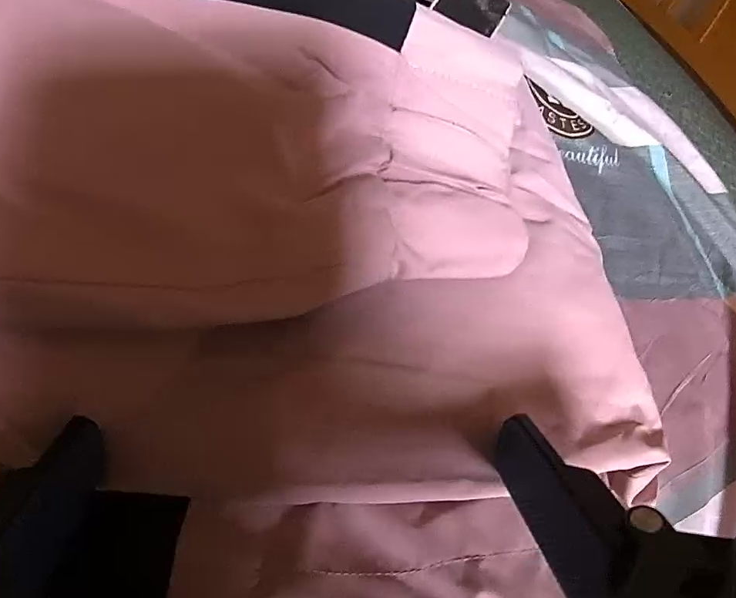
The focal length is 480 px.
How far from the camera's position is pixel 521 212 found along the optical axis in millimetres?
149

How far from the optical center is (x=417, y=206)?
12.0cm

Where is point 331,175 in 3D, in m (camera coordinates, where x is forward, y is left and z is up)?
(0.115, 0.009, 0.031)

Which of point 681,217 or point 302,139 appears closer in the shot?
point 302,139

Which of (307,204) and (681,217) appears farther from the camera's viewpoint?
(681,217)

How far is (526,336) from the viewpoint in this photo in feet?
0.438

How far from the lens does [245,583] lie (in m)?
0.086

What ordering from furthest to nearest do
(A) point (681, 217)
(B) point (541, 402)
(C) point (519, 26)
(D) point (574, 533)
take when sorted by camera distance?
(C) point (519, 26) → (A) point (681, 217) → (B) point (541, 402) → (D) point (574, 533)

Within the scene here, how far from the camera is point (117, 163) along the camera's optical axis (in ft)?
0.303

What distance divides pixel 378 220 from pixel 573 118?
26.9 centimetres

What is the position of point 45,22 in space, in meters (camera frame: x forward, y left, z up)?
(0.088, 0.082, 0.074)

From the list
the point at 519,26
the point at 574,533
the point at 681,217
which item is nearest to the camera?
the point at 574,533

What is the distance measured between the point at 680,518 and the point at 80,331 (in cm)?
24.7

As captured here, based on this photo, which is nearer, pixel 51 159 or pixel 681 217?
pixel 51 159

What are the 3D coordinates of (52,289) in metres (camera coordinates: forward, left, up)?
(0.083, 0.065, 0.002)

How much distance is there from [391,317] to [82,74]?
0.099 m

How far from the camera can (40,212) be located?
0.083 m

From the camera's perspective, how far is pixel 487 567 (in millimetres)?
97

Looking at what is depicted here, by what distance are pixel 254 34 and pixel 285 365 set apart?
0.088 m

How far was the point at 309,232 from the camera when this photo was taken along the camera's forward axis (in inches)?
4.29

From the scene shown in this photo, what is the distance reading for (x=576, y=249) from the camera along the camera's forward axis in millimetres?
154

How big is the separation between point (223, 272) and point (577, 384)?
0.109 metres

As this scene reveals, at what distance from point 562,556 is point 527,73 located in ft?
1.153
